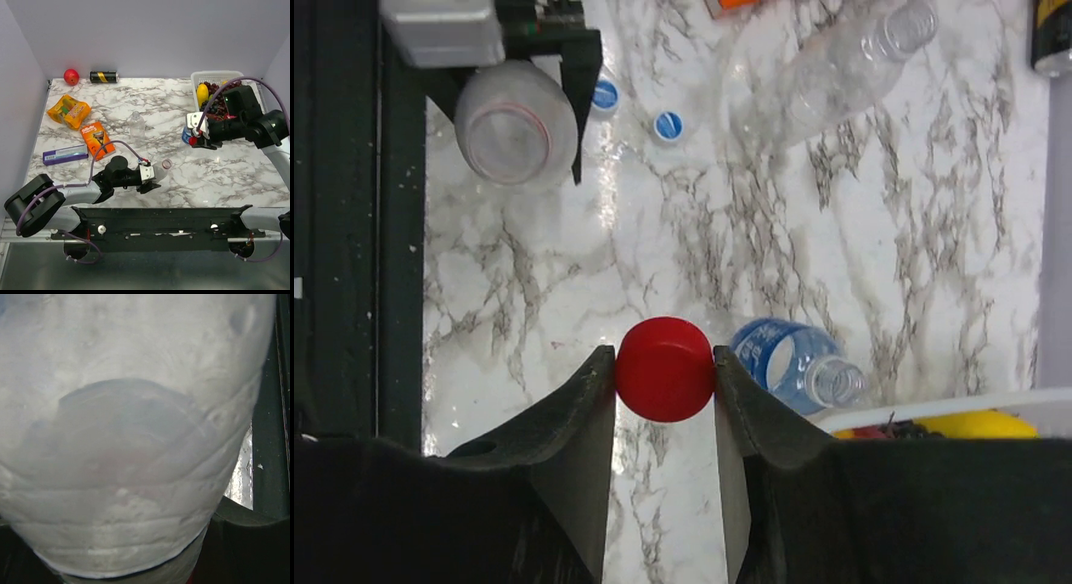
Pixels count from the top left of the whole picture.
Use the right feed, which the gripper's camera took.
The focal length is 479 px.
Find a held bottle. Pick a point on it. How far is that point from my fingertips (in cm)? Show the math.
Where the fingertips would meet: at (666, 357), depth ~ 14.9 cm
Held bottle: at (513, 107), depth ~ 21.5 cm
Ahead = object depth - fingertip depth = 21.5 - 14.9 = 6.6 cm
Right of the fingertips ~ -7.2 cm
Down from the fingertips ~ -10.4 cm
Total distance = sqrt(ahead**2 + right**2 + down**2) = sqrt(6.6**2 + (-7.2)**2 + (-10.4)**2) = 14.3 cm
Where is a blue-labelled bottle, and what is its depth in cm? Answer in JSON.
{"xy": [787, 363], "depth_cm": 31.1}
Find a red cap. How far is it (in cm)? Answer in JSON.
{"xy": [665, 367], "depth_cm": 14.1}
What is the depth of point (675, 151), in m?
0.46
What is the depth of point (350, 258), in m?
0.38
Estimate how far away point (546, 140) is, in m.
0.23
